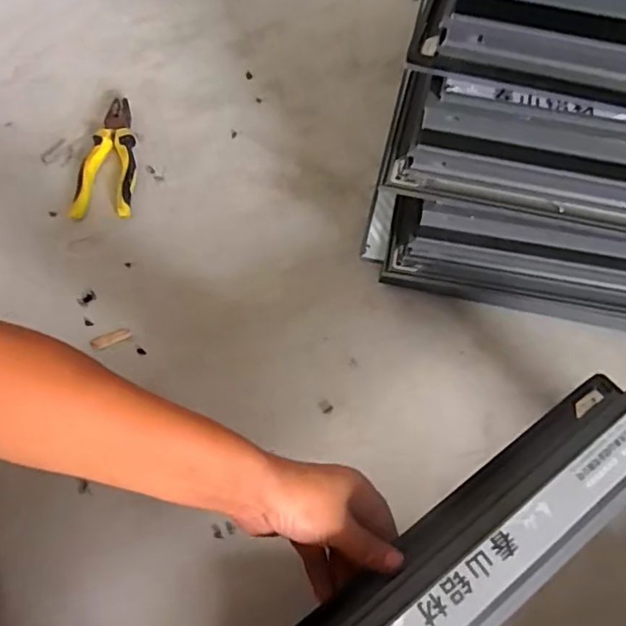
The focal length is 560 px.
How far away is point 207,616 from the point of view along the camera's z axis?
0.46 meters

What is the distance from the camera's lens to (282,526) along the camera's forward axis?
1.194 ft

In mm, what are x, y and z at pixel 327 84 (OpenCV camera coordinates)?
(20, -311, 769)

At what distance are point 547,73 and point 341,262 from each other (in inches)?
10.92

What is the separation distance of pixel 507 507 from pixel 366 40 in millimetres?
679

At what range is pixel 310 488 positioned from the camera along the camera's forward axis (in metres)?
0.36

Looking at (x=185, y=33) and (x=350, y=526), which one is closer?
(x=350, y=526)

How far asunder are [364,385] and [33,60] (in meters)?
0.66

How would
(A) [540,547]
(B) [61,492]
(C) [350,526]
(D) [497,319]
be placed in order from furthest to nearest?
1. (D) [497,319]
2. (B) [61,492]
3. (C) [350,526]
4. (A) [540,547]

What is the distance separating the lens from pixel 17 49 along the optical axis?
80.6 centimetres

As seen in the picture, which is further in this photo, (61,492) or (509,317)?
(509,317)

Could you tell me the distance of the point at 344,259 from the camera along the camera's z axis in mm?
629

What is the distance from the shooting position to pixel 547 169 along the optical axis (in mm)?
441

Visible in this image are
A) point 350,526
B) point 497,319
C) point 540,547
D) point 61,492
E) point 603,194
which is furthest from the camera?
point 497,319

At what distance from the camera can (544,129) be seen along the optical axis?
0.42 meters

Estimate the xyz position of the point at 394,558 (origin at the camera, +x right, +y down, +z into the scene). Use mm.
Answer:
(56, 170, 390)

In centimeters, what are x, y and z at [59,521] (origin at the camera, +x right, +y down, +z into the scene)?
(-22.0, 18.1, 48.5)

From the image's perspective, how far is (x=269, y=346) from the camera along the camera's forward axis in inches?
22.78

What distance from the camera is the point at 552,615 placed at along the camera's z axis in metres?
0.46

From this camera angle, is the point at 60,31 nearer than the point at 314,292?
No

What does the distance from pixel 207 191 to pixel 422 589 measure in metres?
0.51

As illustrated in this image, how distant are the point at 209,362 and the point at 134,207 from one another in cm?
22.9

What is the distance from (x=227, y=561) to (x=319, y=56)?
66.1 centimetres
